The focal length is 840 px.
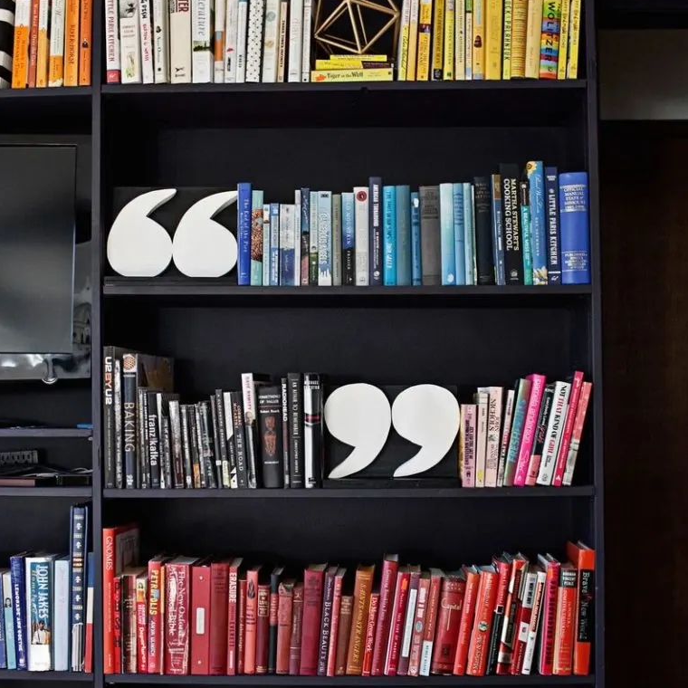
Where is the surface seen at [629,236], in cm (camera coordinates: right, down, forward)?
(84, -32, 249)

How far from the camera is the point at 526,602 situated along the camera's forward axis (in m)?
1.77

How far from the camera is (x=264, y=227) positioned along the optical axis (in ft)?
6.01

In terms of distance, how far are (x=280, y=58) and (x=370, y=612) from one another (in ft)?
3.94

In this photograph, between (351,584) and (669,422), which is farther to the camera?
(669,422)

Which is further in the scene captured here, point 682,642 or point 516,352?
point 682,642

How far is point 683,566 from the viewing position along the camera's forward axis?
8.16 feet

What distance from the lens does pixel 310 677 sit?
1782mm

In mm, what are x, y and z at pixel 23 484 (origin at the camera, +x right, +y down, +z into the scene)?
(-696, 305, 1831)

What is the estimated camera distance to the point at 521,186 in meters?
1.80

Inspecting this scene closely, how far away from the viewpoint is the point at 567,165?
2030 millimetres

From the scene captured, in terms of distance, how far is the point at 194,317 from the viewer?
208cm

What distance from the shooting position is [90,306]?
1.85 metres

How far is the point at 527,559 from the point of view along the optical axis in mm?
1921

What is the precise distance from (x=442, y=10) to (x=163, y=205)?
0.74 metres

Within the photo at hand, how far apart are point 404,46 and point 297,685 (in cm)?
141

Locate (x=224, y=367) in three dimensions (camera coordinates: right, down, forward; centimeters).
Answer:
(-29, 6, 208)

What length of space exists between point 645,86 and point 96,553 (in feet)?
6.47

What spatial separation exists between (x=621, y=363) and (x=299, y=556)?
1.12 metres

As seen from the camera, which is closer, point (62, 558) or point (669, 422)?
point (62, 558)

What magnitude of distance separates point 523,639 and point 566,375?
2.08 feet
